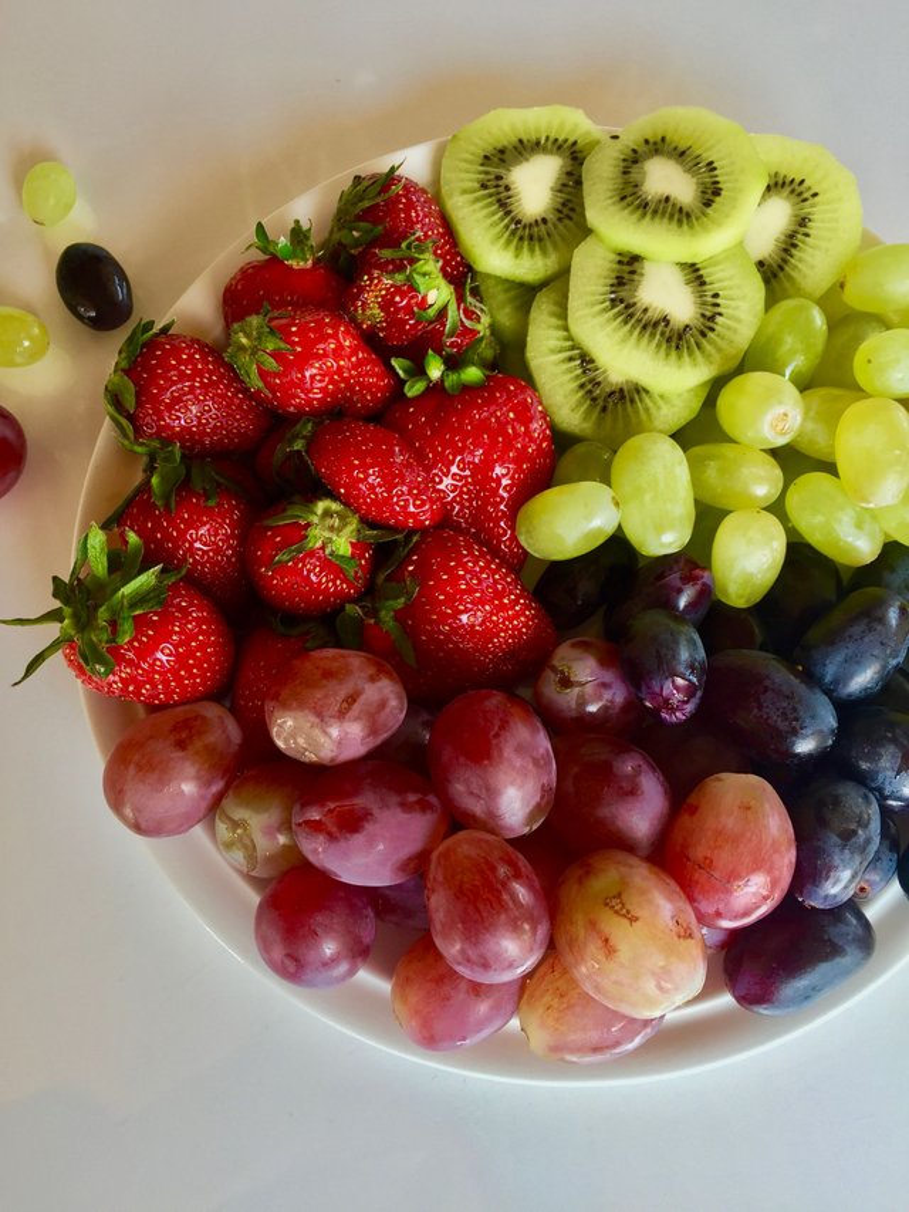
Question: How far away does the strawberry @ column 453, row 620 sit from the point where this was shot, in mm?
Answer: Roughly 297 millimeters

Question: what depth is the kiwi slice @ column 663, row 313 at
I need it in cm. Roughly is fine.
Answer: Roughly 31 centimeters

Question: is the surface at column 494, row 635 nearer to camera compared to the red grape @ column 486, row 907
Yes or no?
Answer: No

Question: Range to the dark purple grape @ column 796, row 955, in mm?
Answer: Roughly 278 millimeters

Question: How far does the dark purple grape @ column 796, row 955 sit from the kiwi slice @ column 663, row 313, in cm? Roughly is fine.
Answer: Roughly 15 centimeters

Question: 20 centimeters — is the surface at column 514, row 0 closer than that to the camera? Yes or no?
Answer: No

